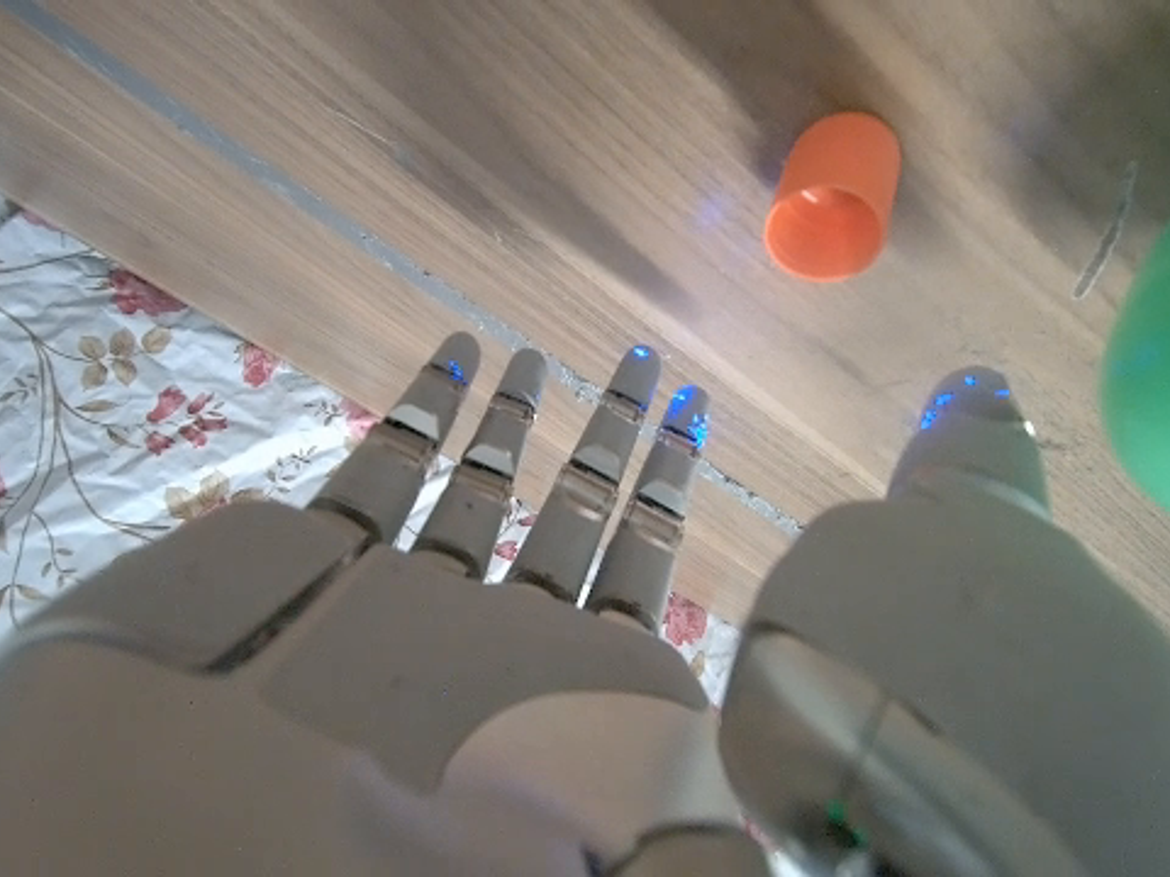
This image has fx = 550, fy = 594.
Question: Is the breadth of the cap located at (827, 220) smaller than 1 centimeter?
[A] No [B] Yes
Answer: A

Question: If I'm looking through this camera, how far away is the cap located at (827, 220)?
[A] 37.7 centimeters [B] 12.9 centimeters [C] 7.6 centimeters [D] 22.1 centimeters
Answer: B

